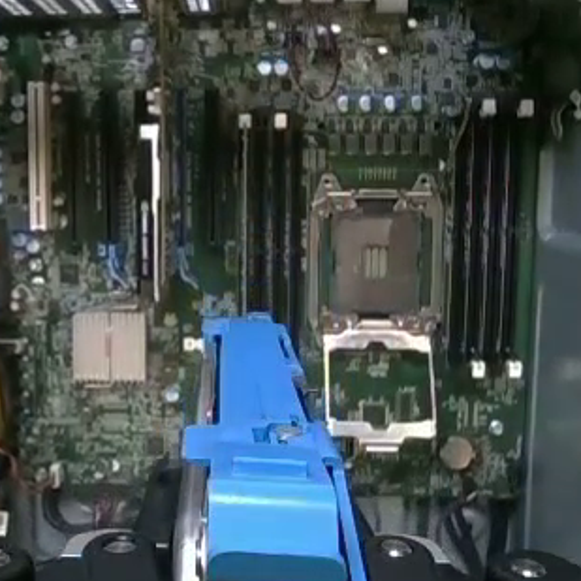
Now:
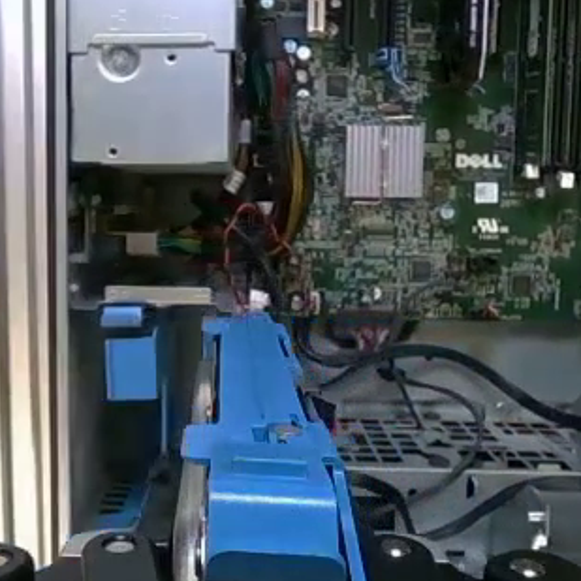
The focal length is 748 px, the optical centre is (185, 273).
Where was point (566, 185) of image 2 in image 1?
hidden
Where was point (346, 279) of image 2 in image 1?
[86, 452]
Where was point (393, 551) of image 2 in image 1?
on the gripper
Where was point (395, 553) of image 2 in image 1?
on the gripper
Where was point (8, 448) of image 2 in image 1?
out of view
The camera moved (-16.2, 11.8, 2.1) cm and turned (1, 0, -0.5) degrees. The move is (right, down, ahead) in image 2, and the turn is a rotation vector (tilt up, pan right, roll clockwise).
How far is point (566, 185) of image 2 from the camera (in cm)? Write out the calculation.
Match in image 1: hidden, so can't triangulate
Depth ≈ 42.0 cm
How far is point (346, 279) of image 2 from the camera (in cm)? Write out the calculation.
Match in image 1: (86, 452)
Lens distortion: small
Corrected for the turn = (86, 452) rotated by (-1, 0, 0.5) degrees = (84, 465)
Parallax in x = 84 - 346 = -262 px
Pixels from centre = 84 - 185 = -101 px
Depth = (focal length × move right - pixels from centre × move ahead) / parallax = (748 × (-16.2) - (-101) × 2.1) / (-262) = (-12117.6 - (-212.1)) / (-262) = -11905.5 / (-262) = 45.4 cm
